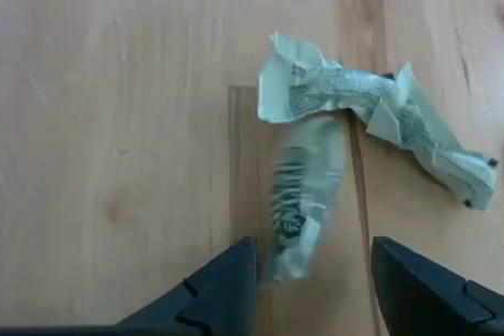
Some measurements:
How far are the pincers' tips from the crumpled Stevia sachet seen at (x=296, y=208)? The crumpled Stevia sachet seen at (x=296, y=208) is 1.7 cm away.
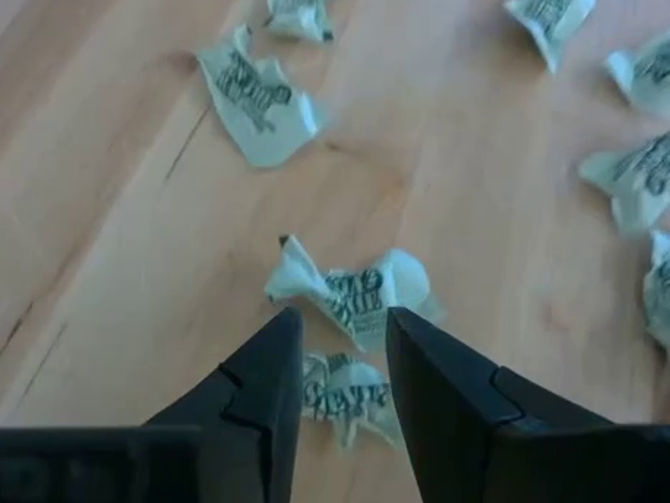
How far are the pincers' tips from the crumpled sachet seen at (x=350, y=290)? The crumpled sachet seen at (x=350, y=290) is 3.3 cm away.
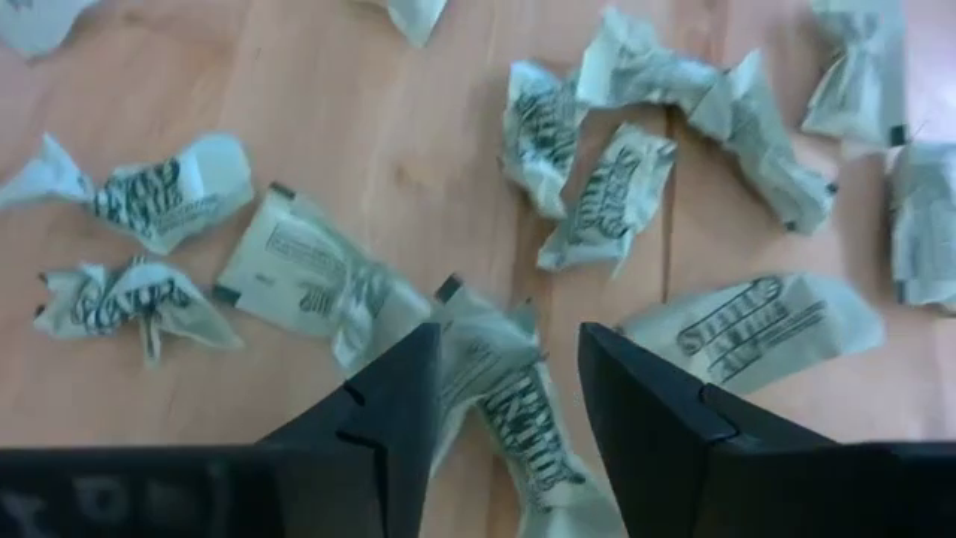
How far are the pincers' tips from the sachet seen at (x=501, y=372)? The sachet seen at (x=501, y=372) is 1.5 cm away.
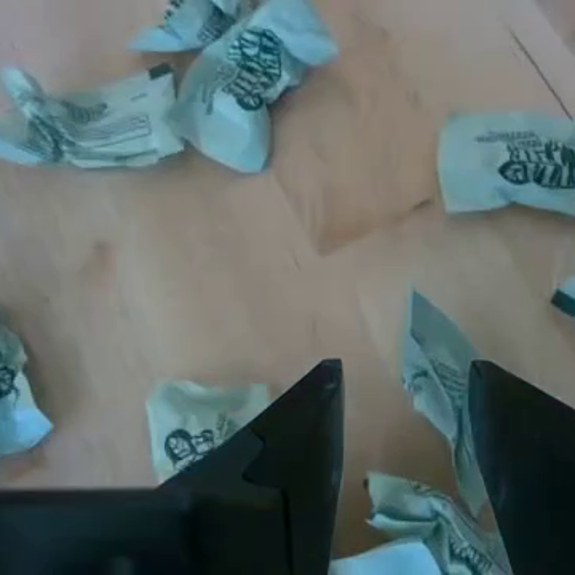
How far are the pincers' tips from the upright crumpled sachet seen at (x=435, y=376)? The upright crumpled sachet seen at (x=435, y=376) is 1.2 cm away.
